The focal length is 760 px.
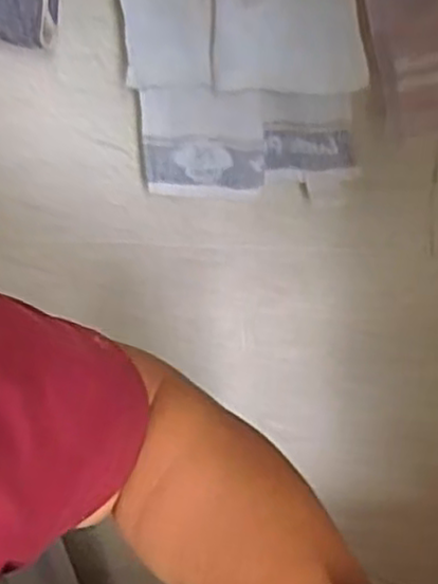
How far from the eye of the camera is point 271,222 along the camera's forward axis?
31.74 inches

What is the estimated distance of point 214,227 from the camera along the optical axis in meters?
0.811

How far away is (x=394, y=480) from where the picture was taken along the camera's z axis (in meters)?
1.040

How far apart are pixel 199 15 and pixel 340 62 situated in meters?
0.118

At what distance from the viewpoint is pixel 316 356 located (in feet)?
2.991

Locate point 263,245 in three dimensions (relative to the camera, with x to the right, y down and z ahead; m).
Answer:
(0.049, -0.046, 0.817)

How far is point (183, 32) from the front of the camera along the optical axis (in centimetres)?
66.1

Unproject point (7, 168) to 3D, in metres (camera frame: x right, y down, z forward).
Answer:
(-0.217, -0.124, 0.830)

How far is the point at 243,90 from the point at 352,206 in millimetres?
181

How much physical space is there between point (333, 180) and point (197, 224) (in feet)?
0.516

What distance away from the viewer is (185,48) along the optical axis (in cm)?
67.2

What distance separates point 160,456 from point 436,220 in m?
0.551

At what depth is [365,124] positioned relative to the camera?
2.277 ft

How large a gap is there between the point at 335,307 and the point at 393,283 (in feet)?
0.223

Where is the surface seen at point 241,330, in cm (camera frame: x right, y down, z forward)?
(2.8, 4.8, 90.5)

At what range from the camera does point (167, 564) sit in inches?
11.83

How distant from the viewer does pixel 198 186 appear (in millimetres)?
749
